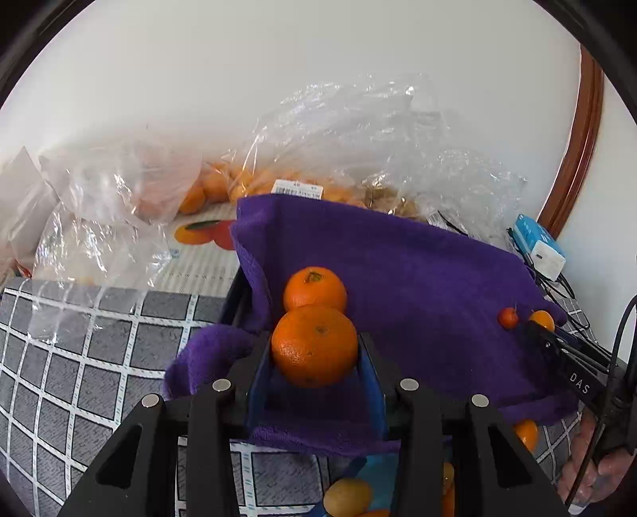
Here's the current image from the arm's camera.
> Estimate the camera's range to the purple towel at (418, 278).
The depth of the purple towel at (418, 278) is 22.6 centimetres.
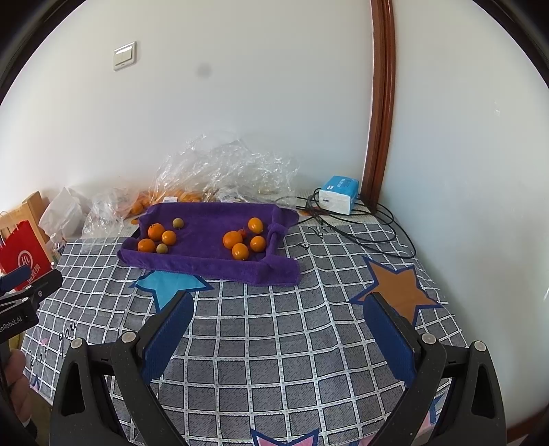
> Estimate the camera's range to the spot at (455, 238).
The depth of the spot at (455, 238) is 33.8 centimetres.
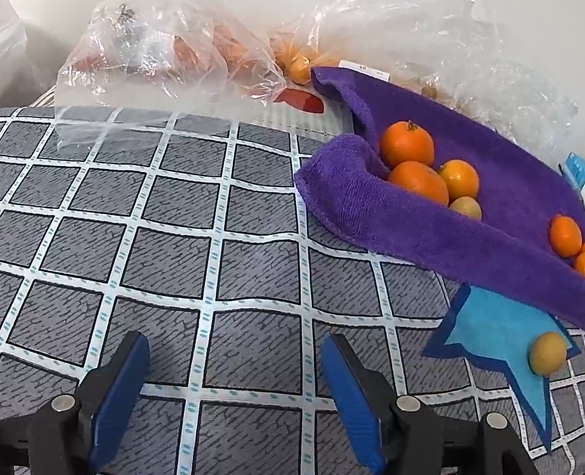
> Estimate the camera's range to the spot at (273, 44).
The depth of the spot at (273, 44) is 32.8 centimetres.
